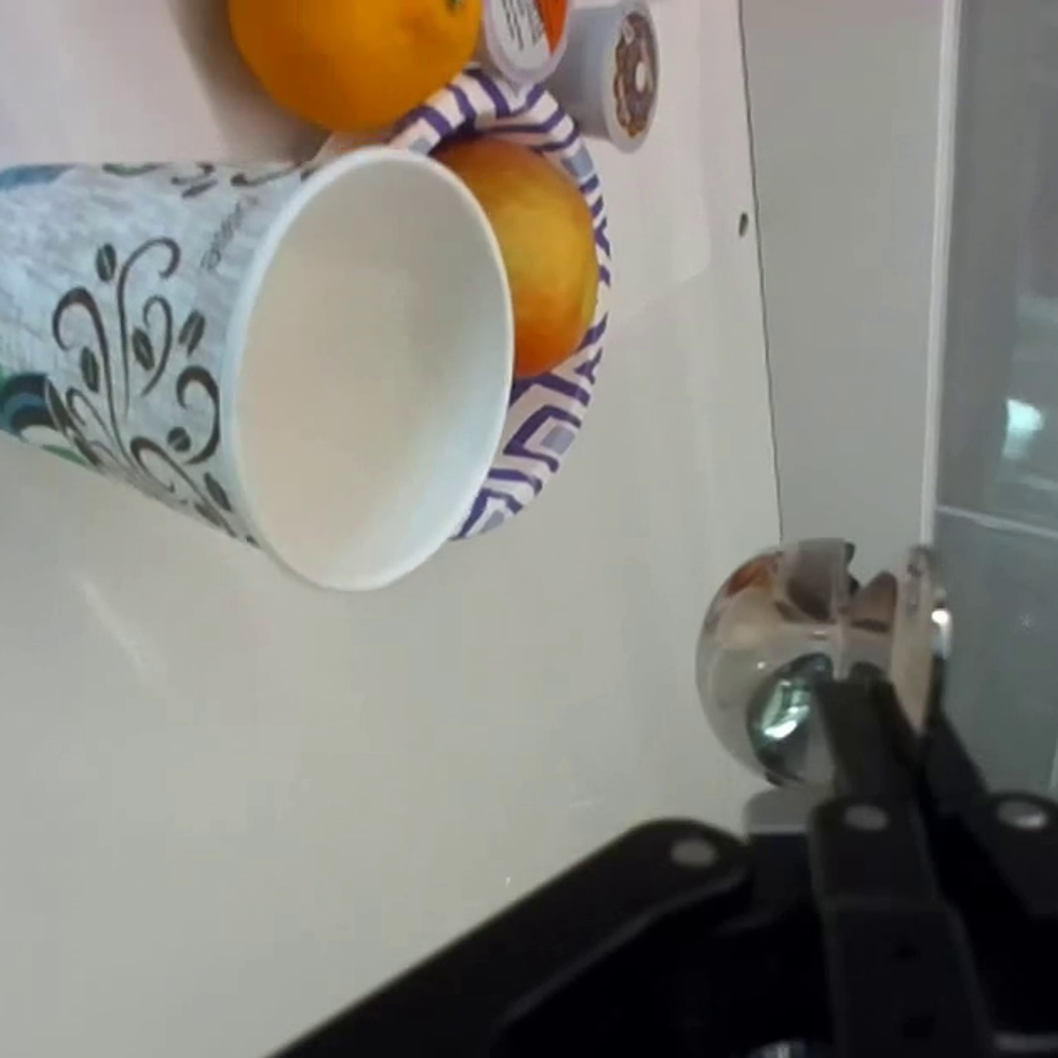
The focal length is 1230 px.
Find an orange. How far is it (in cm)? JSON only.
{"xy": [348, 56], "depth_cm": 31.0}
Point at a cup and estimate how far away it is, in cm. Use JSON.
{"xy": [227, 324], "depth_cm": 21.1}
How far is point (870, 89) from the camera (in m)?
0.574
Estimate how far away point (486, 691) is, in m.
0.528
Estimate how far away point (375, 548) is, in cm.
26.2
